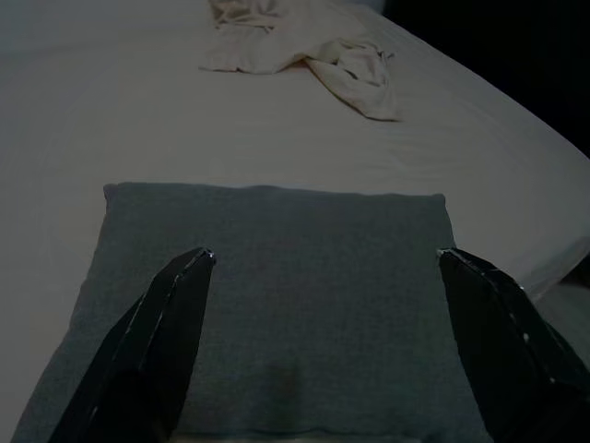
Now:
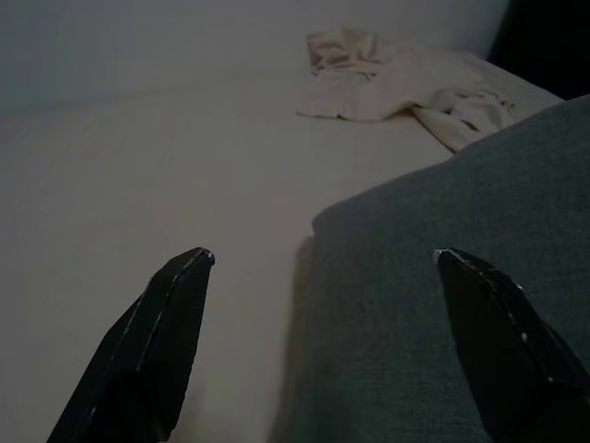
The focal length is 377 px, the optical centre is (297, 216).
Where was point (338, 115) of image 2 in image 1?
[238, 69]
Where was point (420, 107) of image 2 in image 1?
[311, 58]
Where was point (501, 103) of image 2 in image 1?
[379, 54]
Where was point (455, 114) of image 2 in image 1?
[341, 65]
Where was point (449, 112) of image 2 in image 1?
[336, 62]
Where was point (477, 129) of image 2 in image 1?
[357, 78]
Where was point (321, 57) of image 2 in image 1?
[222, 11]
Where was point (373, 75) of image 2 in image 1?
[271, 28]
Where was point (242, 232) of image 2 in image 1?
[147, 177]
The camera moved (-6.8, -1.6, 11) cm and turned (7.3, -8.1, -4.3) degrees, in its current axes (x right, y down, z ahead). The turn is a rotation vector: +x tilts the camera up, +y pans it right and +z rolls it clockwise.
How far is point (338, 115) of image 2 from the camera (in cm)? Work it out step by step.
Match in image 1: (238, 69)
Lens distortion: small
With the camera's turn undone = (238, 69) rotated by (-7.3, 8.1, 4.3) degrees = (302, 121)
Shift in x = 302 − 338 = -36 px
Pixels from centre = 302 − 297 = 5 px
Depth = (focal length × move right − pixels from centre × move ahead) ÷ shift = (377 × (-6.8) − 5 × 11) ÷ (-36) = (-2563.6 − 55) ÷ (-36) = -2618.6 ÷ (-36) = 72.7 cm
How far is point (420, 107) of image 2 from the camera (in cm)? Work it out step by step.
Match in image 1: (311, 58)
Lens distortion: small
With the camera's turn undone = (311, 58) rotated by (-7.3, 8.1, 4.3) degrees = (373, 113)
Shift in x = 373 − 420 = -47 px
Pixels from centre = 373 − 297 = 76 px
Depth = (focal length × move right − pixels from centre × move ahead) ÷ shift = (377 × (-6.8) − 76 × 11) ÷ (-47) = (-2563.6 − 836) ÷ (-47) = -3399.6 ÷ (-47) = 72.3 cm
